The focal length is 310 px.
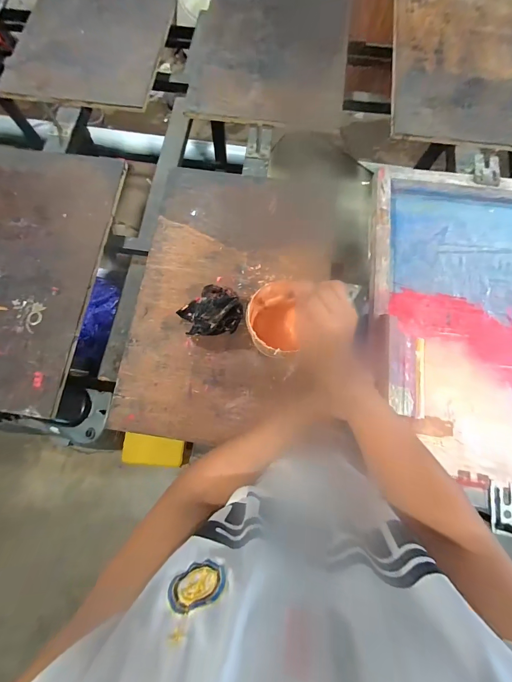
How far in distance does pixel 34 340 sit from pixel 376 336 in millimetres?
682

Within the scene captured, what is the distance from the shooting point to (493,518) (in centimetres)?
55.0

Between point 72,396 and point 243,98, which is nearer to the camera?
point 243,98

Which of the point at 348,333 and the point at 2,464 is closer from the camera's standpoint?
the point at 348,333

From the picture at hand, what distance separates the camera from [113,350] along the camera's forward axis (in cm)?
70.0

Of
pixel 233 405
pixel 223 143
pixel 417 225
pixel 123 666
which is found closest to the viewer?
pixel 123 666

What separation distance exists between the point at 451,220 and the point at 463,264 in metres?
0.10

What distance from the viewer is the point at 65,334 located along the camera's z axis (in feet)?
2.00

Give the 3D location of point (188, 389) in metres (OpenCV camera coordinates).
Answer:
(-0.135, 0.089, 0.609)

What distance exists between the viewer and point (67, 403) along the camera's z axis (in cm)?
128.2

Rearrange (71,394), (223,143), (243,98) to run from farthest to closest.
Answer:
(223,143), (71,394), (243,98)

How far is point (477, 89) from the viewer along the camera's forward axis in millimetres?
769

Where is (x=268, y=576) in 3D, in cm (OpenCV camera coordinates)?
(0.9, 18.1, 25.6)

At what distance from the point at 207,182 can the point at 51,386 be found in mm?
568

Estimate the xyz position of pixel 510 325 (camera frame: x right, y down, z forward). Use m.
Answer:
(0.506, -0.038, 0.641)

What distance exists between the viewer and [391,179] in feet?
2.20

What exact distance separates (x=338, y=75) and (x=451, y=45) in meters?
0.35

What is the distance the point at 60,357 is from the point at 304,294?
516 millimetres

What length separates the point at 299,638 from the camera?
215 mm

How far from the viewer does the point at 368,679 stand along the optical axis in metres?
0.20

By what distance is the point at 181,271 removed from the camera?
2.130 feet

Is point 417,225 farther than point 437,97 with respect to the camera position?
No

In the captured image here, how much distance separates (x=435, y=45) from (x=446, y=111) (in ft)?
0.71
